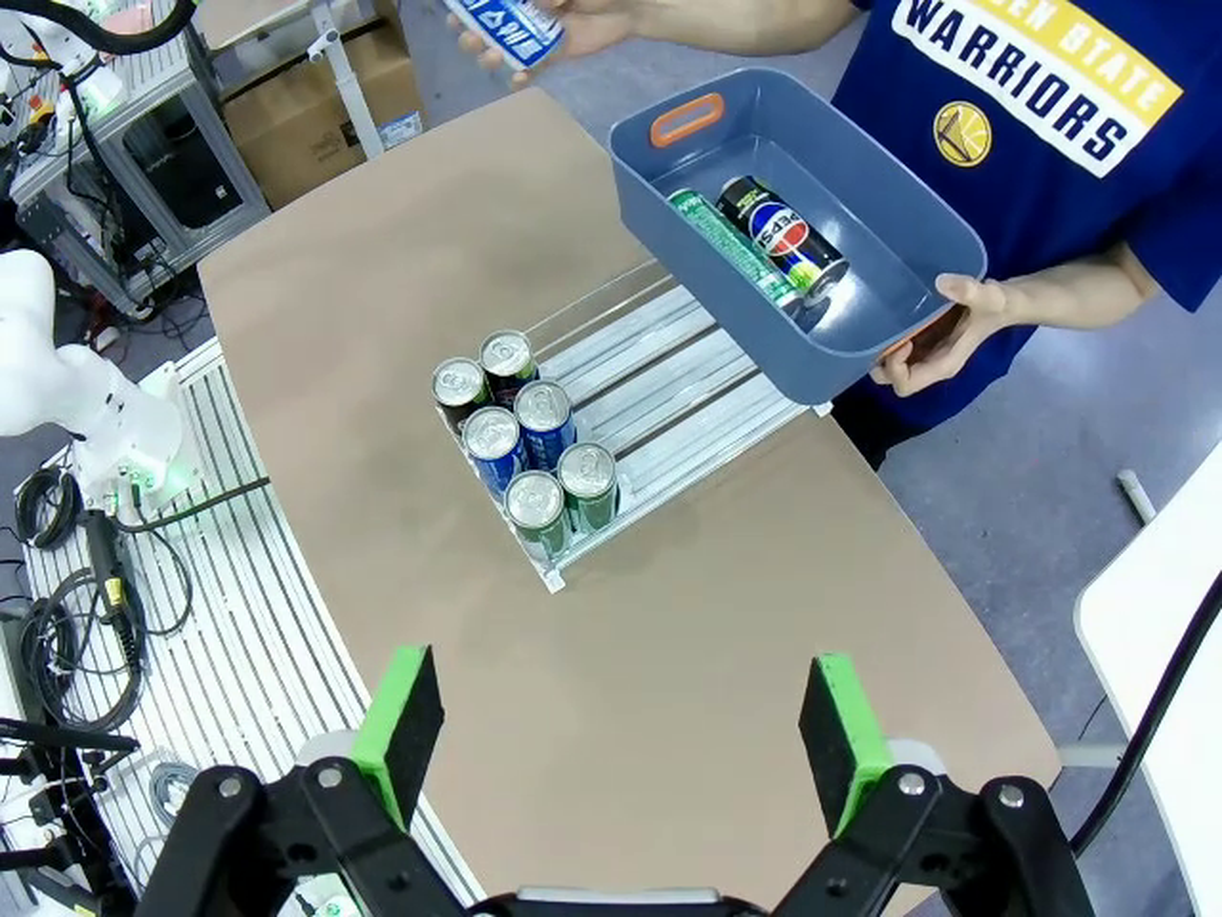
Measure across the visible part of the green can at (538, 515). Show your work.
Physical span ≈ 4.6 cm
Edge pixels: (511, 520), (563, 511)
Span in pixels = √((563 - 511)² + (520 - 511)²) = 53 px
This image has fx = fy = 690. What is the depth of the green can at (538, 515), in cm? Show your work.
Depth = focal length · physical span / span in pixels = 690 · 4.6 / 53 = 59.9 cm
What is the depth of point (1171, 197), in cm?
40.8
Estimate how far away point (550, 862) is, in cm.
60.9
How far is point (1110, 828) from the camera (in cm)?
132.7
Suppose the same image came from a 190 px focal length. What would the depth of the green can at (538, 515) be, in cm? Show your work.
Depth = focal length · physical span / span in pixels = 190 · 4.6 / 53 = 16.5 cm
